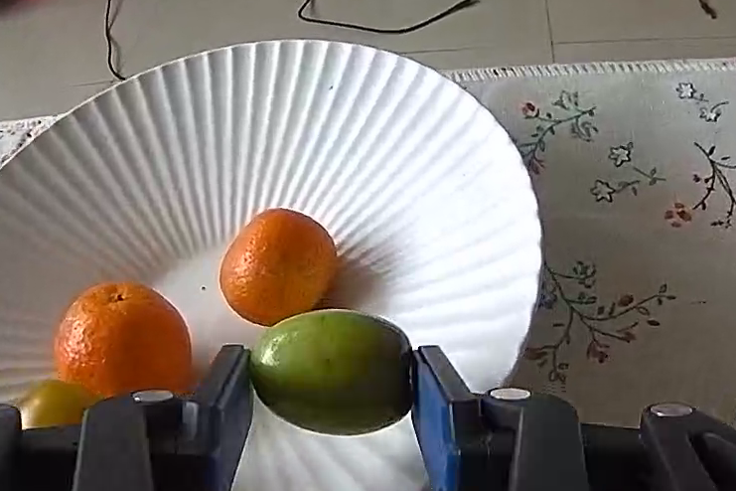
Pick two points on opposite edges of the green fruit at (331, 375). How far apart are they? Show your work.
True size ≈ 2.3 cm
Opposite edges: (331, 309), (331, 433)
Size in pixels = 433 - 309 = 124 px
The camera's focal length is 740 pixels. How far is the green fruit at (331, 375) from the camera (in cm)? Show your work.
Distance from the camera = focal length * true size / size in pixels = 740 * 2.3 / 124 = 13.7 cm
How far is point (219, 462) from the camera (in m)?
0.099
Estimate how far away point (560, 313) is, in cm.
22.3
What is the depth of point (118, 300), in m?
0.208
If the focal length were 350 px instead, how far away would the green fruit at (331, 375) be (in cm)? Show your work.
Distance from the camera = focal length * true size / size in pixels = 350 * 2.3 / 124 = 6.5 cm
